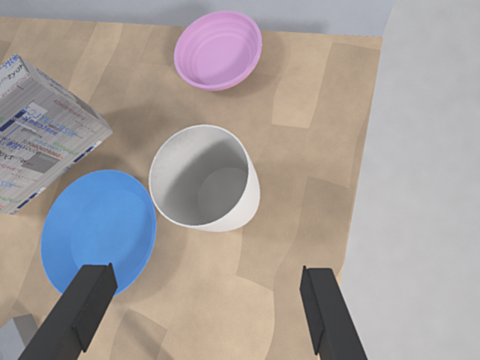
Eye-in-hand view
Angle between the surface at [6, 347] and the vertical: 90°
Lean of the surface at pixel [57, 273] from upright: 34°
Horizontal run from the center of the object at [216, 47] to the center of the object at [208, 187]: 16.6 centimeters
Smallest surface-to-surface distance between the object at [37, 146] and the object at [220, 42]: 10.6 centimeters
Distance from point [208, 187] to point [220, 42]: 17.9 centimeters
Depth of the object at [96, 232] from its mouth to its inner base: 2.2 centimeters
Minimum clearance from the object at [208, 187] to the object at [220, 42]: 7.9 centimeters
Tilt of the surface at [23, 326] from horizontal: 90°
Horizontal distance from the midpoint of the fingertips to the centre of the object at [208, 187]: 7.5 centimeters
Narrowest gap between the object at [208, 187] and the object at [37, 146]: 13.2 centimeters
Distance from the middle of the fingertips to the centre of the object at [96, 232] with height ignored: 17.0 centimeters
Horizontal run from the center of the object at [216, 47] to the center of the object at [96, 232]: 23.3 centimeters
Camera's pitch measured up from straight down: 20°
